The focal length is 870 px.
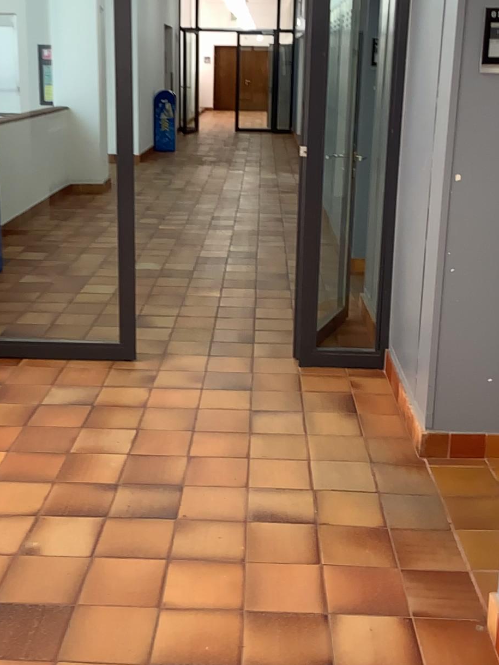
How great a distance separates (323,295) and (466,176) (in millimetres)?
1555

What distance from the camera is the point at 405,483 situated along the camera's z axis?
11.3ft

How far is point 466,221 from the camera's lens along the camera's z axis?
3440mm

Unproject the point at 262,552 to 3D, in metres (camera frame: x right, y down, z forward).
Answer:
(0.04, 0.72, 2.94)

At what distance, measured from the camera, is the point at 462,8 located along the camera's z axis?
10.8ft

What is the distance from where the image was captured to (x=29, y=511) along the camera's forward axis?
3.14 meters

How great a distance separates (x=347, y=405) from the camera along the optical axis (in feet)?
13.7

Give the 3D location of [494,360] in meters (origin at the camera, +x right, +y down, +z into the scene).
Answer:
(1.01, 0.11, 3.62)

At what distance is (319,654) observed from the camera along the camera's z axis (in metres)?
2.46

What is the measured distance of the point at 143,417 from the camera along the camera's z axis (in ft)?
13.1

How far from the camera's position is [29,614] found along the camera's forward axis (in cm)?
259

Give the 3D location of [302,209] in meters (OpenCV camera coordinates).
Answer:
(0.28, -0.65, 4.56)

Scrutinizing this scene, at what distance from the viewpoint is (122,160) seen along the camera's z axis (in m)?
4.27

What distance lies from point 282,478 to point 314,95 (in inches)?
80.6

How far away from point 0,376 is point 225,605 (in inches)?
86.0

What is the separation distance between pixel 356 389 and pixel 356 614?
6.03ft
